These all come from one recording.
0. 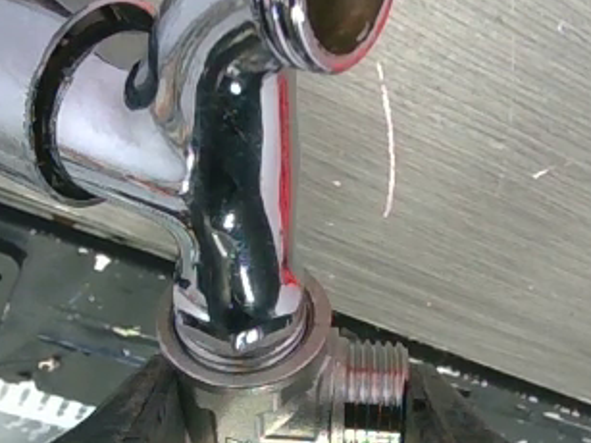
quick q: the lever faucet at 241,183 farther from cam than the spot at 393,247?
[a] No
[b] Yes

[a]

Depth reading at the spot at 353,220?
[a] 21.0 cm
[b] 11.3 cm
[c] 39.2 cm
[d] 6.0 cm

[c]

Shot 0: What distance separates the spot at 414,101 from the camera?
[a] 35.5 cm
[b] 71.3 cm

[a]

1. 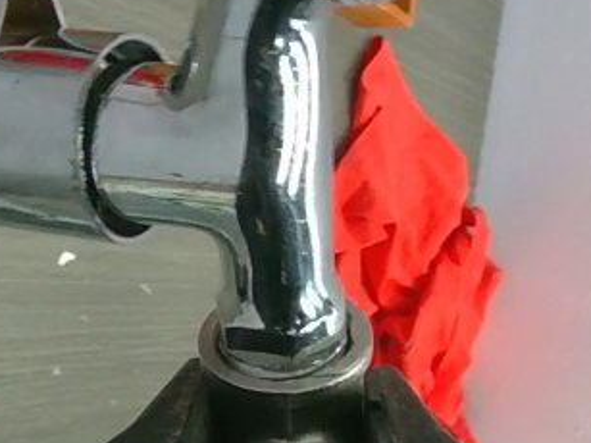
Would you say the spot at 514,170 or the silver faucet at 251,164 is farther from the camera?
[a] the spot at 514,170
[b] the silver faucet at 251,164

[a]

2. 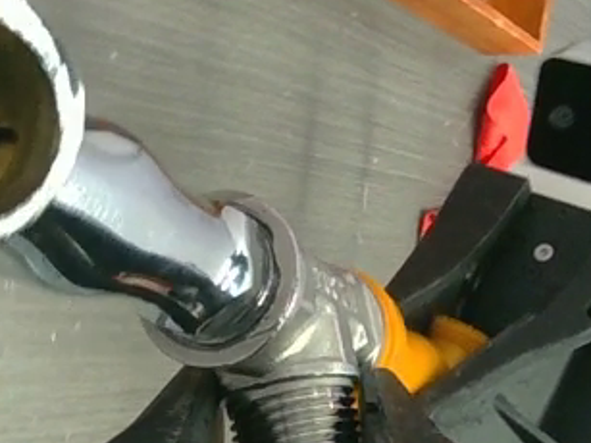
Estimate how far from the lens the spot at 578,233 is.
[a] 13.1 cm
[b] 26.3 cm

[b]

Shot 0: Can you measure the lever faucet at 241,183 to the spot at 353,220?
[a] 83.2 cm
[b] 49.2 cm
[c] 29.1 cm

[c]

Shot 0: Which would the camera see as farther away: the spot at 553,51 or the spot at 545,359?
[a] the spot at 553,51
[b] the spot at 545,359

[b]

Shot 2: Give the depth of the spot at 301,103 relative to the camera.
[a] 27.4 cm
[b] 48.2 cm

[b]

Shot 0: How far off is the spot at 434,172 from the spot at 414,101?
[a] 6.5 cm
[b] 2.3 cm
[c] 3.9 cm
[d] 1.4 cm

[c]

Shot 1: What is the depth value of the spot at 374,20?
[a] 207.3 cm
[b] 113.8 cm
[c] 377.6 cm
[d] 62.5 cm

[d]

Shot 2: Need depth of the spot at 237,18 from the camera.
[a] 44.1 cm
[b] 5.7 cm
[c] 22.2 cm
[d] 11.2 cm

[a]

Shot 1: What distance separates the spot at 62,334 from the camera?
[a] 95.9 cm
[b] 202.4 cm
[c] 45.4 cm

[c]

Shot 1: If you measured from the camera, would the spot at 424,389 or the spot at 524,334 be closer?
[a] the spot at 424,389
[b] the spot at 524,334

[a]

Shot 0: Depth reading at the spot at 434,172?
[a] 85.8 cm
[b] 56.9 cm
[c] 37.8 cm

[c]

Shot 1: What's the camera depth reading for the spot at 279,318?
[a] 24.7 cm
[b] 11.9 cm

[b]

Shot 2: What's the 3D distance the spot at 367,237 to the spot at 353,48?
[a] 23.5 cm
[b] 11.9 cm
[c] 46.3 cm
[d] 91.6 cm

[b]

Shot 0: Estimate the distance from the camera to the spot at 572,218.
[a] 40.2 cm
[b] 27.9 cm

[a]

